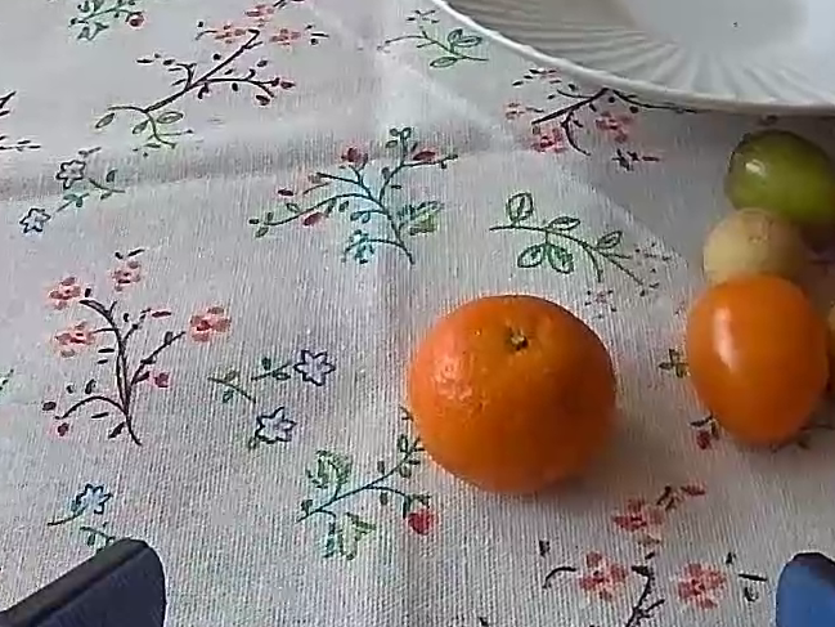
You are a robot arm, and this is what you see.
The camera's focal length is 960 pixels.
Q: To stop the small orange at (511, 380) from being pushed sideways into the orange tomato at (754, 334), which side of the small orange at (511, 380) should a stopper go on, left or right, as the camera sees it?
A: right
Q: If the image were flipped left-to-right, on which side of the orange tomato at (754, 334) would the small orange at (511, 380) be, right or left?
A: right
